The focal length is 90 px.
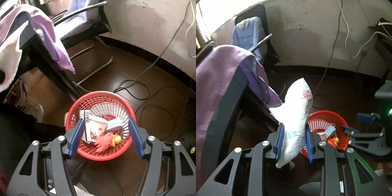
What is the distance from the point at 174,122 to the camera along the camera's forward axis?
523 mm

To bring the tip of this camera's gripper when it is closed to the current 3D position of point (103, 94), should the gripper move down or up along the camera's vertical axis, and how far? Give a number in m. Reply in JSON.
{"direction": "up", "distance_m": 0.046}

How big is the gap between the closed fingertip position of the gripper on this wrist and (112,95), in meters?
0.158

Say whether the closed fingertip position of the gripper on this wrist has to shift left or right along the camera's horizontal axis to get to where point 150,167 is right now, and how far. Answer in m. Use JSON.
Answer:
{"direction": "right", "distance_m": 0.019}

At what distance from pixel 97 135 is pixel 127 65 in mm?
761

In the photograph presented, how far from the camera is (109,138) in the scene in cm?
28.2

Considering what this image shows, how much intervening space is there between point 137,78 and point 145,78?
2.83 inches

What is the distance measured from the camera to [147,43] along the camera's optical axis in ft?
2.141

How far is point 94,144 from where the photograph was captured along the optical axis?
0.302 m

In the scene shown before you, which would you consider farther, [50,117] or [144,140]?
[50,117]

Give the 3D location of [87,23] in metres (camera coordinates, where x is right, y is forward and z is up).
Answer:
(-0.080, 0.431, 0.458)

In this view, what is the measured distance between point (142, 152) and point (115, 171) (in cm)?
66.0

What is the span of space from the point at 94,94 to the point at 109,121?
0.336 feet

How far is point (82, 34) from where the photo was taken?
488mm

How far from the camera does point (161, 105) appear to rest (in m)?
0.611

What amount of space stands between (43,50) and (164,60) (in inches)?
35.90

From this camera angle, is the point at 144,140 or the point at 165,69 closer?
the point at 144,140

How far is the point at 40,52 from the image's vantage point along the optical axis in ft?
0.716

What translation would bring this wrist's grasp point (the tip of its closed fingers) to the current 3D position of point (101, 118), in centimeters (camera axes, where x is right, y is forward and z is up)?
(-0.3, 16.3, -3.3)

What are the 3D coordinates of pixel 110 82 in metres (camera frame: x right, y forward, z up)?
(0.112, 0.800, 0.134)

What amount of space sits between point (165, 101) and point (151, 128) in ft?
0.842

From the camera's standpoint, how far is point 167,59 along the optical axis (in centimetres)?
60.7

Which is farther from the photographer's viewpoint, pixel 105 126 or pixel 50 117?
pixel 50 117

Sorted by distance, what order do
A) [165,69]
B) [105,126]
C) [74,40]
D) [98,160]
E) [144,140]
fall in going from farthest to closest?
[165,69], [74,40], [105,126], [98,160], [144,140]

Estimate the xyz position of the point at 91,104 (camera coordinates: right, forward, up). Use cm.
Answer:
(-2.4, 33.4, -2.1)

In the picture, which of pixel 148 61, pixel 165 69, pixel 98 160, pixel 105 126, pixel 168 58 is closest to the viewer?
pixel 98 160

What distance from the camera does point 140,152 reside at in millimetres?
64
